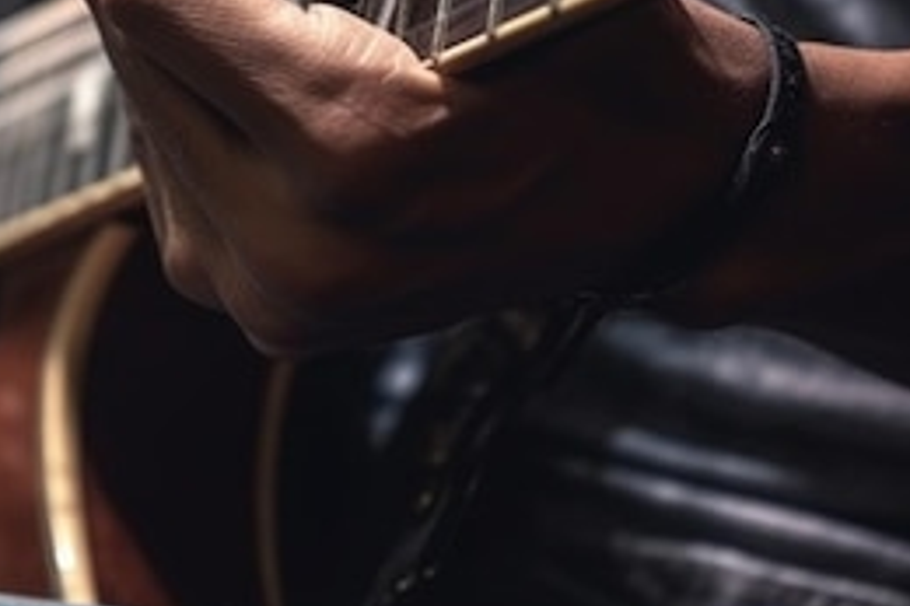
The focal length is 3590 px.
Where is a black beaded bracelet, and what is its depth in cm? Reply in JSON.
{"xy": [743, 180], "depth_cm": 79.0}
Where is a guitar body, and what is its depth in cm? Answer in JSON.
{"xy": [89, 310], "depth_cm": 100.7}
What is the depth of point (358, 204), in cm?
78.5
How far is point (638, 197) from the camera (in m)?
0.789
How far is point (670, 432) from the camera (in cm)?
96.7
